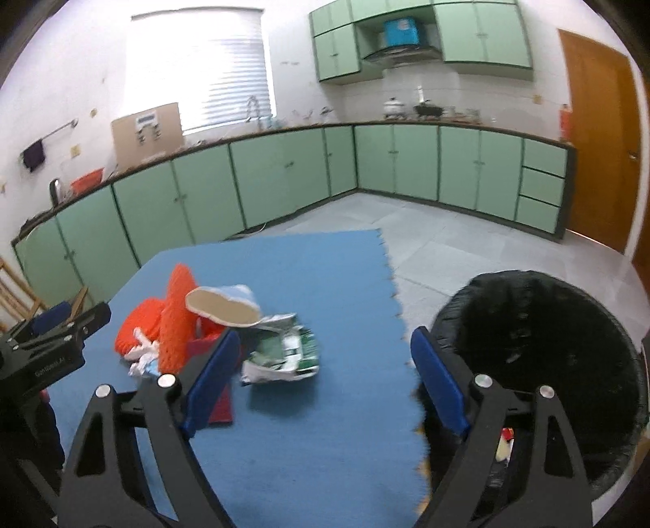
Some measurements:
(1) Work out how far the spot at pixel (403, 199) is from the camera's viewpoint. Tell me briefly.
Solution: About 2.21 m.
(2) please estimate depth for the spot at pixel (170, 153)
Tell me briefly.
Solution: Around 1.25 m.
(3) is the spot at pixel (266, 430) closer than 0.43 m to the camera
Solution: yes
(4) Which of the spot at pixel (144, 114) and the spot at pixel (330, 262) is at the front, depth-wise? Tell me briefly.
Solution: The closer one is the spot at pixel (330, 262).
(5) The spot at pixel (271, 183) is less than 3.8 m from camera, true?
Solution: yes
(6) 4 m — is the spot at pixel (408, 172) closer than that to the camera?
Solution: yes
